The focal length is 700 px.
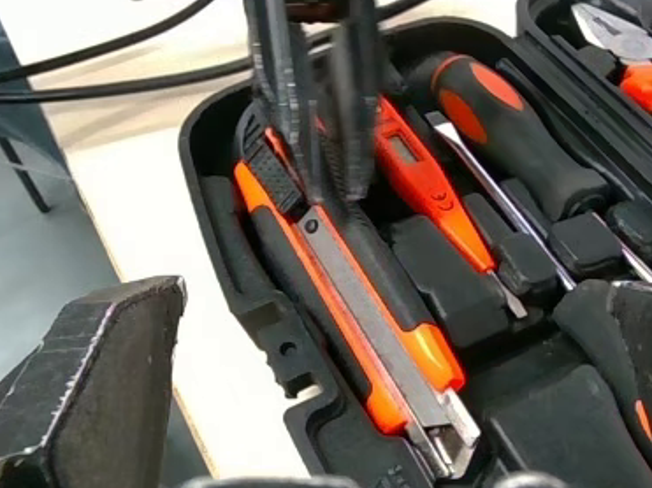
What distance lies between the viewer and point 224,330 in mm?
235

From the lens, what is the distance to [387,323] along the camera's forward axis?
21.1 cm

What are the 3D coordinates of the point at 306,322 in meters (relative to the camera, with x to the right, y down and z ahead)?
(-0.005, 0.024, 0.214)

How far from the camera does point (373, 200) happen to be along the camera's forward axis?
25.3cm

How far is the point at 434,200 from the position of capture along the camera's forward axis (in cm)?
23.8

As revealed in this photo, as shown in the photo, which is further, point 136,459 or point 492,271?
point 492,271

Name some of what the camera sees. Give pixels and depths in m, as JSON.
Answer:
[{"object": "utility knife", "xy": [352, 301], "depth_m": 0.218}]

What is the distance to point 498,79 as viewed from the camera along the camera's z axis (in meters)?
0.267

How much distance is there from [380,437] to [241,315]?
55 millimetres

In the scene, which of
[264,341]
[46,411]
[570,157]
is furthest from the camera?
[570,157]

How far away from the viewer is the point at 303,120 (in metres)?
0.219

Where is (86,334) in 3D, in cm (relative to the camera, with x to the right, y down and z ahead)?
(-2.4, 0.9, 7.2)

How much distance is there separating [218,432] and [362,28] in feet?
0.432

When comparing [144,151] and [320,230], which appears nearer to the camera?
[320,230]

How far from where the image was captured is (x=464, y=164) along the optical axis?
25.3 cm

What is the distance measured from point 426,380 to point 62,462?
0.492 feet

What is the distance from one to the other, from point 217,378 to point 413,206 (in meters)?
0.088

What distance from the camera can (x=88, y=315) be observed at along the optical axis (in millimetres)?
76
